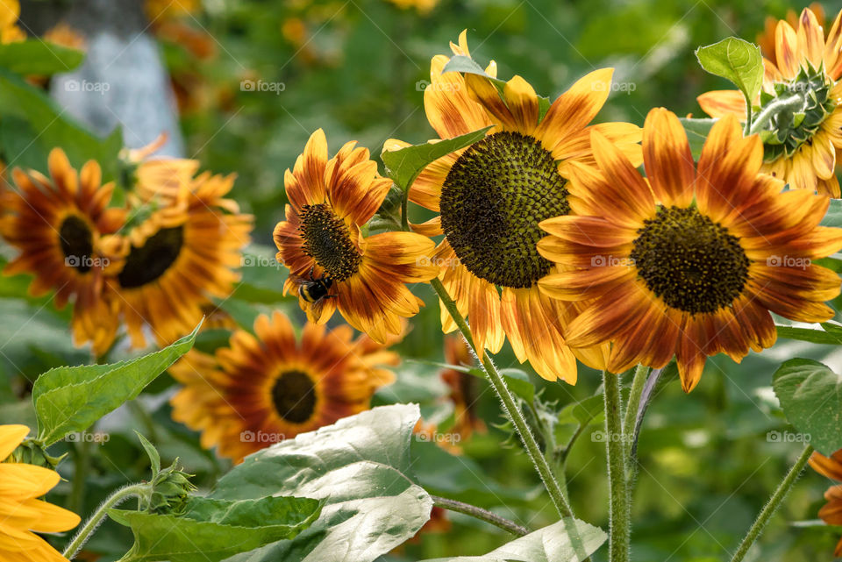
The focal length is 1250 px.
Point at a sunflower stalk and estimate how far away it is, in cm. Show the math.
Position in the image: (514, 417)
Endpoints: (435, 278), (585, 557)
Size in the image = √((585 − 435)² + (557 − 278)²) = 317 px
Physical size ≈ 15.0 cm
Depth = focal length × physical size / size in the image = 1250 × 15.0 / 317 = 59.1 cm
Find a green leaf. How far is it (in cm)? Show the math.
Position in the image: (96, 389)
Endpoints: (38, 417), (197, 331)
Size in the image = √((197 − 38)² + (417 − 331)²) = 181 px
Physical size ≈ 8.2 cm
Depth = focal length × physical size / size in the image = 1250 × 8.2 / 181 = 56.6 cm
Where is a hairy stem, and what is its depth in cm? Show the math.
Position in the image: (481, 515)
Endpoints: (430, 496), (528, 532)
Size in the image = √((528 − 430)² + (532 − 496)²) = 104 px
Physical size ≈ 5.2 cm
Depth = focal length × physical size / size in the image = 1250 × 5.2 / 104 = 62.5 cm
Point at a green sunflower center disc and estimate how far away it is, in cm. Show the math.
Position in the image: (502, 207)
Endpoints: (495, 284), (509, 133)
Size in the image = √((509 − 495)² + (284 − 133)²) = 152 px
Physical size ≈ 7.0 cm
Depth = focal length × physical size / size in the image = 1250 × 7.0 / 152 = 57.6 cm
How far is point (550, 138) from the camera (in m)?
0.583
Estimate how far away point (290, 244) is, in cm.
59.2
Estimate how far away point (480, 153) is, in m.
0.584
